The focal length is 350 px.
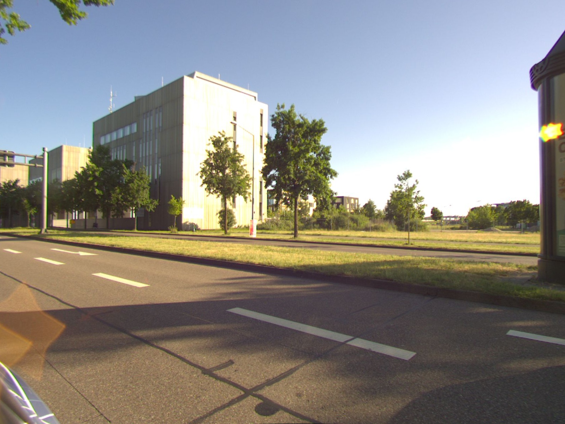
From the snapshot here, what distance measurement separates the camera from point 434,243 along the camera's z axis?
24.9 m

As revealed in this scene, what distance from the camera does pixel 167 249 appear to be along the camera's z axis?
14.8 metres

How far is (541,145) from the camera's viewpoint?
704 centimetres

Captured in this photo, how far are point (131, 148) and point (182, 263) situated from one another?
6258 centimetres

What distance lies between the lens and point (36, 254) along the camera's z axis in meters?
16.2

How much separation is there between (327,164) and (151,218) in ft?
134

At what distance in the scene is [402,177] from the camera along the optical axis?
23.1 metres

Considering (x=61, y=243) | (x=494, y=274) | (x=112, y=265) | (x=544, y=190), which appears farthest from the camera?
(x=61, y=243)

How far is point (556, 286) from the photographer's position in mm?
6371

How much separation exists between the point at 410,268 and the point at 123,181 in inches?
2304

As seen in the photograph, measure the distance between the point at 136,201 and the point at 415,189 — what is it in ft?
130

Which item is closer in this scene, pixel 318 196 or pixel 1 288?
pixel 1 288

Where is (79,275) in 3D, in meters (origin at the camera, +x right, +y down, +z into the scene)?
(-5.48, 1.66, 9.81)

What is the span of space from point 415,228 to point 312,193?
40831 millimetres

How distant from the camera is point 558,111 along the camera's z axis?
6.58 meters

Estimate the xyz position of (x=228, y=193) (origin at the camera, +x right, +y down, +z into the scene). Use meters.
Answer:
(-5.16, -1.73, 34.25)

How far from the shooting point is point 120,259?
530 inches

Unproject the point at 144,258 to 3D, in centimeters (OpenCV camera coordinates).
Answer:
(-525, 172, 1373)

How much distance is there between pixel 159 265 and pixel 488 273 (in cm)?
924

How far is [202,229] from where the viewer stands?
57.2 meters

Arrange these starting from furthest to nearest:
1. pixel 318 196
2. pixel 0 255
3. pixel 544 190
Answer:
pixel 318 196, pixel 0 255, pixel 544 190

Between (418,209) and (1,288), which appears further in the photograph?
(418,209)

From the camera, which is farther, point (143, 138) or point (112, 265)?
point (143, 138)
